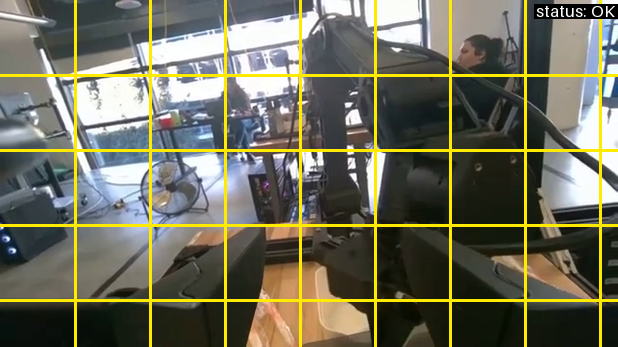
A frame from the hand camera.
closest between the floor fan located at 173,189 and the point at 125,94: The floor fan located at 173,189
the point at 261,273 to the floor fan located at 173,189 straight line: 11.7 ft
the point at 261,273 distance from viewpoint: 0.3 ft
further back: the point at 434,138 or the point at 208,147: The point at 208,147
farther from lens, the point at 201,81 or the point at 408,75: The point at 201,81
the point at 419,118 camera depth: 0.8 ft
